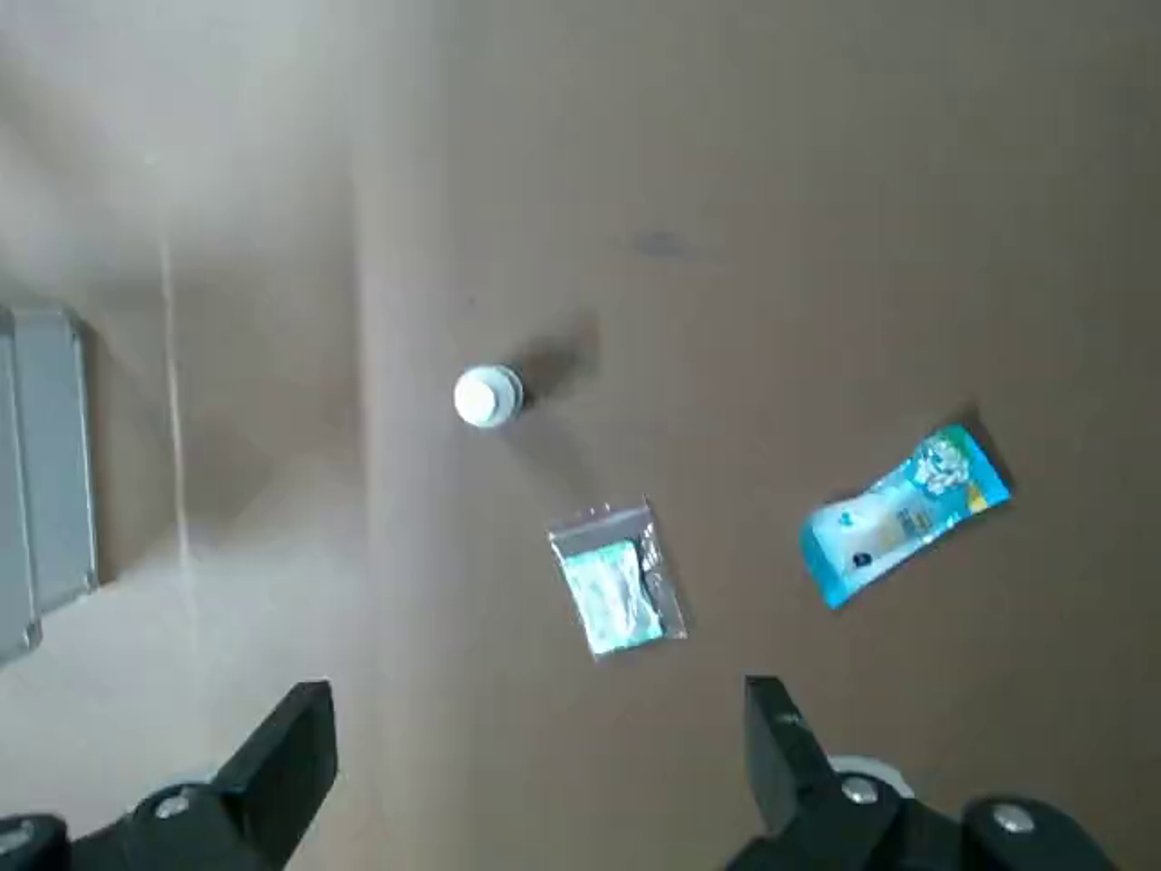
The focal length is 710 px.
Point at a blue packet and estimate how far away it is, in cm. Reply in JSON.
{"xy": [857, 539], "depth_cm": 58.7}
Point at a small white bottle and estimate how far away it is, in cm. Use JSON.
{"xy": [490, 391], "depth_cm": 49.9}
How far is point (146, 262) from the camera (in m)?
0.593
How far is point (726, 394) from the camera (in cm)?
58.5
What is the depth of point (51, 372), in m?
0.564
